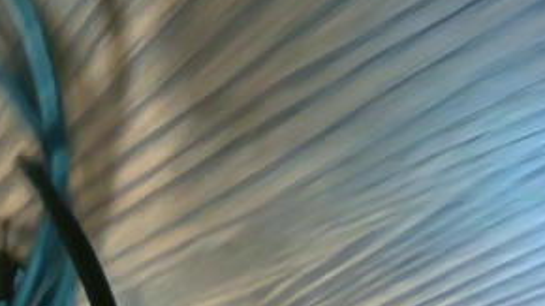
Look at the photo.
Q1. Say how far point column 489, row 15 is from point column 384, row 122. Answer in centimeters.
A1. Approximately 2.7 centimeters.

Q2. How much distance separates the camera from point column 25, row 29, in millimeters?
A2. Approximately 124 millimeters.

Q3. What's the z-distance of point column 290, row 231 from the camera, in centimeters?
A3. Approximately 14.9 centimeters.

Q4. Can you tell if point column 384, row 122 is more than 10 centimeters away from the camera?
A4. Yes.

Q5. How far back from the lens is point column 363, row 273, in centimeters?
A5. Approximately 15.4 centimeters.

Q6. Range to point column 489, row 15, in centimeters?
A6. Approximately 11.1 centimeters.

